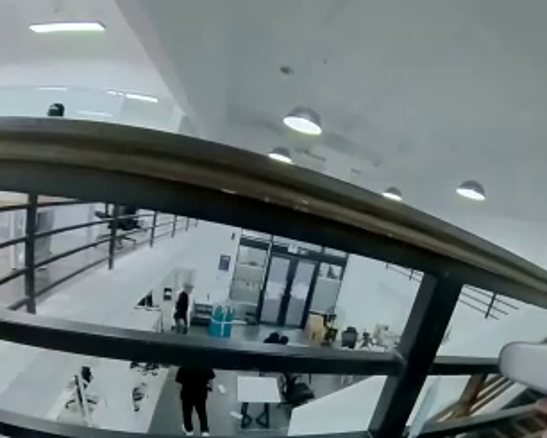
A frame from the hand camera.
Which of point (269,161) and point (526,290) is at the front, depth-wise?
point (269,161)

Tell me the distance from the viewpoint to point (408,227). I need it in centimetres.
31.6

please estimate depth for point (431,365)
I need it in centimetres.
35.2

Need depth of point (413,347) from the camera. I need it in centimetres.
34.6

